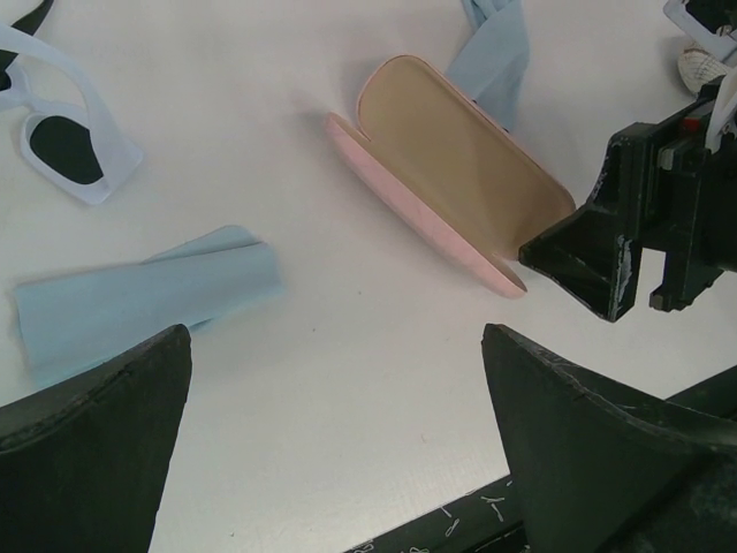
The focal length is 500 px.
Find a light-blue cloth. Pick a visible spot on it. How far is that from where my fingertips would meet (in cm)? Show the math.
Where the fingertips would meet: pixel (336, 338), depth ~ 14.9 cm
Light-blue cloth: pixel (90, 313), depth ~ 26.5 cm
Forward = object depth - fingertip depth = 26.5 - 14.9 = 11.6 cm
Right of the fingertips ~ -13.4 cm
Down from the fingertips ~ 0.0 cm
Total distance = sqrt(forward**2 + right**2 + down**2) = sqrt(11.6**2 + (-13.4)**2 + 0.0**2) = 17.7 cm
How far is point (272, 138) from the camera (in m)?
0.32
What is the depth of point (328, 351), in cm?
29.5
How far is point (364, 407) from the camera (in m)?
0.29
